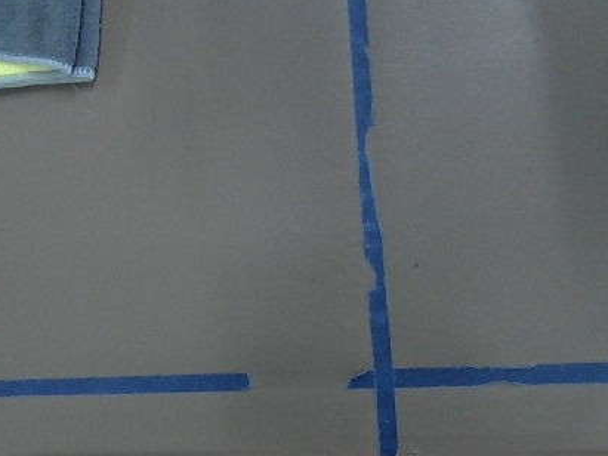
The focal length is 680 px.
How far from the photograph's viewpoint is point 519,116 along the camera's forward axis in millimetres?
354

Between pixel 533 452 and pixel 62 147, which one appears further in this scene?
pixel 62 147

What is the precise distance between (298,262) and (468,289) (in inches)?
3.52

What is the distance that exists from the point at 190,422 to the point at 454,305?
157 millimetres

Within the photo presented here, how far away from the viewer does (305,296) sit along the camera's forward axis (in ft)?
1.214

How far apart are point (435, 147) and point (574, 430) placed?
0.154 m

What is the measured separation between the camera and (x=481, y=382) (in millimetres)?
349

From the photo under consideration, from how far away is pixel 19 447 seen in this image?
0.397 metres

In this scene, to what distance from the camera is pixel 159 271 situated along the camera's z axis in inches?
15.25

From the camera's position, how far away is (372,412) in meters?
0.359

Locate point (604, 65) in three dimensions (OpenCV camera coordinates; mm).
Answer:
(149, -81, 348)

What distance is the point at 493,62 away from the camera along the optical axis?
0.359m

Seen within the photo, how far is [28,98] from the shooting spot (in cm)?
41.1

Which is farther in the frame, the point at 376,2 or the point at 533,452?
the point at 376,2

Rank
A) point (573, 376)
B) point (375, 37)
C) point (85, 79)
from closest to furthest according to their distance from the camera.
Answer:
1. point (573, 376)
2. point (375, 37)
3. point (85, 79)

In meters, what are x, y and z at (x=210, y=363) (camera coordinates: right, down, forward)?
(-0.052, 0.075, 0.378)

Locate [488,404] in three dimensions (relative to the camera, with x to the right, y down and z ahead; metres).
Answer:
(0.092, 0.088, 0.348)

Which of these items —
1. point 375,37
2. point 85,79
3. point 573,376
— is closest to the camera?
point 573,376

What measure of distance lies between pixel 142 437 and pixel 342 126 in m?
0.206

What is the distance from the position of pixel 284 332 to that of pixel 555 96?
7.28 inches

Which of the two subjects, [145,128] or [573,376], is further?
[145,128]

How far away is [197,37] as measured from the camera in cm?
39.2

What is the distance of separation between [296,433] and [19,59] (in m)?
0.268
